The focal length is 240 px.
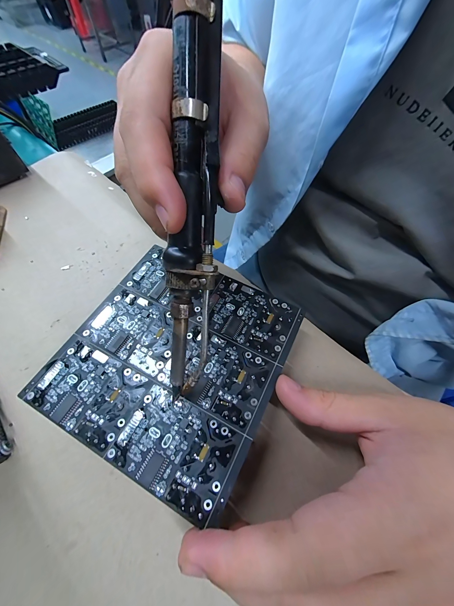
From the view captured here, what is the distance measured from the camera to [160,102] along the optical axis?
105 mm

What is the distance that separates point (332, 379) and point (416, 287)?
125 millimetres

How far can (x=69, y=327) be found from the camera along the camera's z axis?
19.9 cm

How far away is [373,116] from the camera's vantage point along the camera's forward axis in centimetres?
18.1

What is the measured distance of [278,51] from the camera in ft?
0.608

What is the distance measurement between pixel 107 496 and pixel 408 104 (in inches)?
12.54

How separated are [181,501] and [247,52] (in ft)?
1.299

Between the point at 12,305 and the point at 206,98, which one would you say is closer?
the point at 206,98

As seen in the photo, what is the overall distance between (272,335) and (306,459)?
8.2 cm

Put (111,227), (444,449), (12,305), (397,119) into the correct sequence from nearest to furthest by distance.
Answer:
(444,449) < (397,119) < (12,305) < (111,227)

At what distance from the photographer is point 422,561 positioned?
8.5cm

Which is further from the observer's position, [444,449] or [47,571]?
[47,571]

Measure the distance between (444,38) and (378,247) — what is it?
13.6 centimetres

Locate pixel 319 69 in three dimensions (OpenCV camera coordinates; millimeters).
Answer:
(68, -171, 177)

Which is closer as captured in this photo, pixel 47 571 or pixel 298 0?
pixel 47 571

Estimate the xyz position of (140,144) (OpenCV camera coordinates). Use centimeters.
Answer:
(-3.7, -6.7, 10.2)

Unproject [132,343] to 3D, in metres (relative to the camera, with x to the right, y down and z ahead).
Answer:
(-0.064, 0.028, 0.165)

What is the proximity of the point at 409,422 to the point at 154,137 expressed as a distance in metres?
0.179

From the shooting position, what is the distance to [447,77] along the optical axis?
0.144m

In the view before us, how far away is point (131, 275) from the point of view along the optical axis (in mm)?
193

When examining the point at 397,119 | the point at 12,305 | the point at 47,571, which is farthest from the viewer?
the point at 12,305

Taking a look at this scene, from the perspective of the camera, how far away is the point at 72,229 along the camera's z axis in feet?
0.840

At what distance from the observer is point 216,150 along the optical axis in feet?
0.369
